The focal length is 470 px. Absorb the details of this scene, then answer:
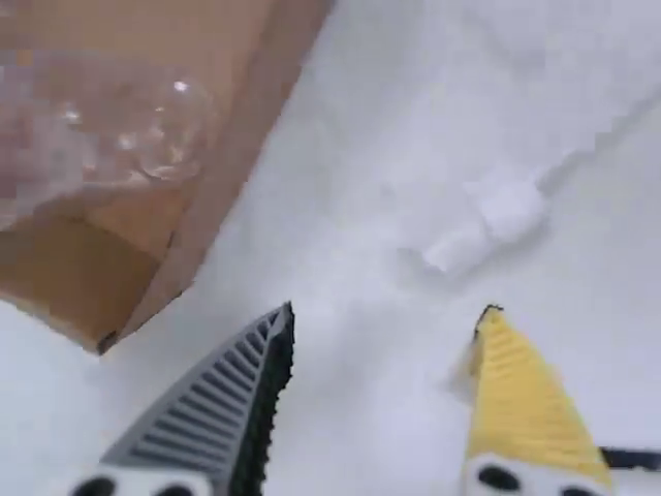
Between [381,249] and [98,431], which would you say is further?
[98,431]

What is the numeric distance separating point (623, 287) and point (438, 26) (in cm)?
10.5

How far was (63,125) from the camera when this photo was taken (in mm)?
169

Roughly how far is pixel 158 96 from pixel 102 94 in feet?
0.068

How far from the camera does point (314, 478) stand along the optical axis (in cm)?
20.1

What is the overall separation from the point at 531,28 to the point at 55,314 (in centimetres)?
16.9

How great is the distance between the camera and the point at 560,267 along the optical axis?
0.160m

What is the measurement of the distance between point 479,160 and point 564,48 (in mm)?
40

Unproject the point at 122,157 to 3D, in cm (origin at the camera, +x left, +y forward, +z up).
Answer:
(7.6, 17.0, 3.4)

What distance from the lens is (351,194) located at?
0.162 meters

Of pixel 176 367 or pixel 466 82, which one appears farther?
pixel 176 367

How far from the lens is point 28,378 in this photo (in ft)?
0.703

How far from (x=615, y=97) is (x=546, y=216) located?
4.1cm

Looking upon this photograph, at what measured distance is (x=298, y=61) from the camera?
153 millimetres

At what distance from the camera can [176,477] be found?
7.4 cm

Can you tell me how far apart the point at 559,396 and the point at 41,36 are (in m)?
0.193

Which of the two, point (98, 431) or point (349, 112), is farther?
point (98, 431)

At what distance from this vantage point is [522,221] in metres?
0.153

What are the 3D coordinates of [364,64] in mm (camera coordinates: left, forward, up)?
(-10, 149, 59)

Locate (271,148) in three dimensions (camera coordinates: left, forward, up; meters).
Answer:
(0.021, 0.163, 0.036)

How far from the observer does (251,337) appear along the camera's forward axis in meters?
0.118
